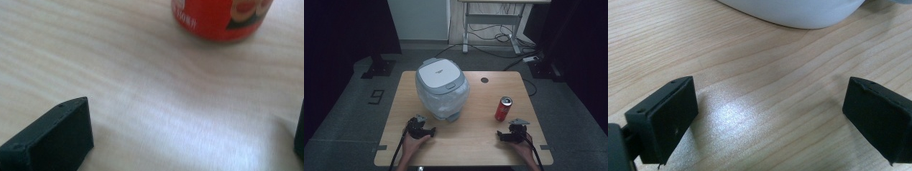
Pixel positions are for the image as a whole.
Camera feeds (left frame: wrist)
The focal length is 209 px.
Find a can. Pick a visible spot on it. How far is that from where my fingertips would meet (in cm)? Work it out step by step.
Where the fingertips would meet: at (190, 105), depth ≈ 11.2 cm
Can: at (225, 7), depth ≈ 9.7 cm
Forward = object depth − fingertip depth = 9.7 − 11.2 = -1.5 cm
Right of the fingertips ≈ 1.5 cm
Down from the fingertips ≈ -4.6 cm
Total distance = √(forward² + right² + down²) = √((-1.5)² + 1.5² + (-4.6)²) = 5.1 cm
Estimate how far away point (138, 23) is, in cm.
12.9
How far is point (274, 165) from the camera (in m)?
0.093
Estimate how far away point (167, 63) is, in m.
0.116
